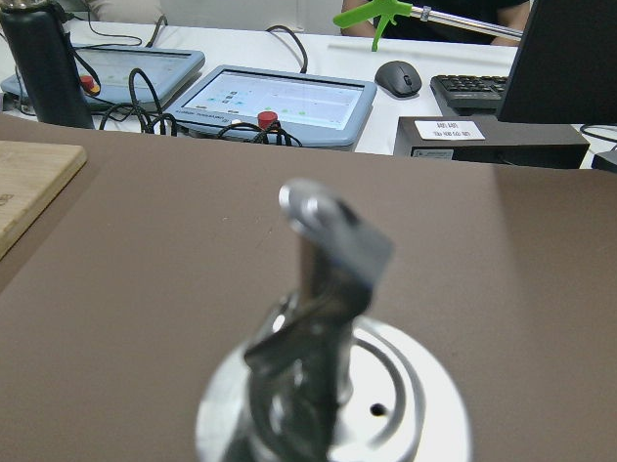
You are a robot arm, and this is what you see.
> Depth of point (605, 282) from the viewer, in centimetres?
33.4 centimetres from the camera.
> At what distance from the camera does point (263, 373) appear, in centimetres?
It's 22.7 centimetres away.
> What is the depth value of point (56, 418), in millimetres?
Maybe 251 millimetres.
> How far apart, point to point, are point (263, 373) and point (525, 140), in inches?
Looks like 19.1 inches.
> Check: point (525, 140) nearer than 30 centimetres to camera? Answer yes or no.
no
